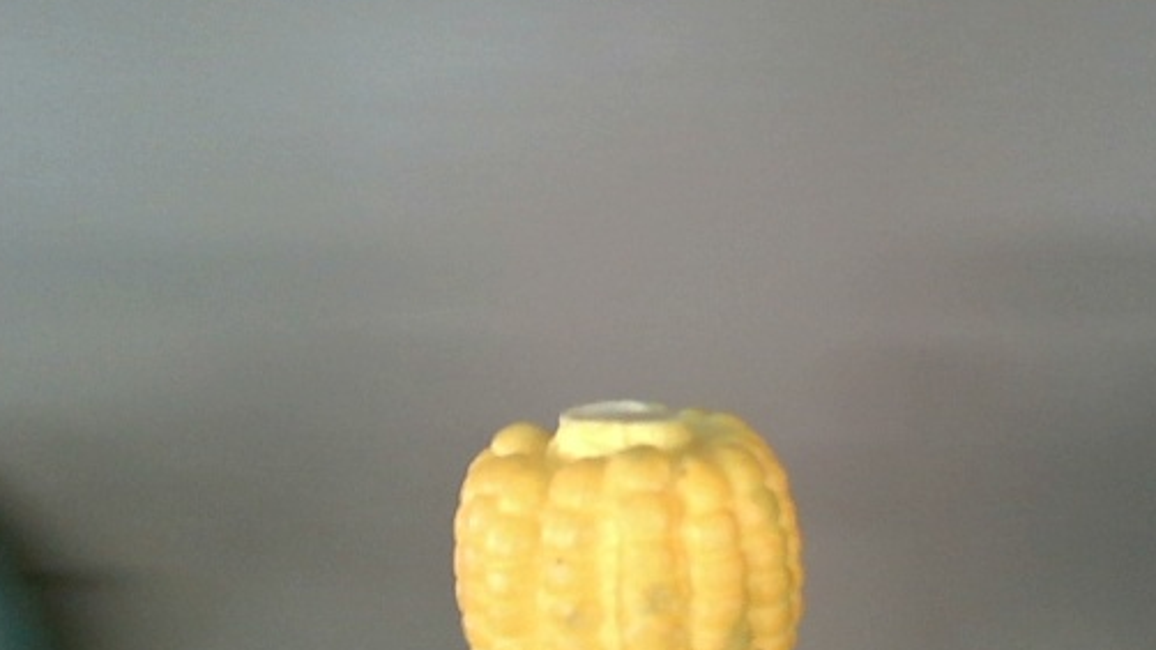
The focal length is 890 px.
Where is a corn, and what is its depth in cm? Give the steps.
Position in the image: (625, 542)
Endpoints: (468, 644), (793, 644)
Apparent size = 793 - 468 = 325 px
Actual size ~ 4.7 cm
Distance = focal length * actual size / apparent size = 890 * 4.7 / 325 = 12.9 cm
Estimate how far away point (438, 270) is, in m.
0.357
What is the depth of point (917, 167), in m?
0.321
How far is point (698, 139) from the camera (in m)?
0.330
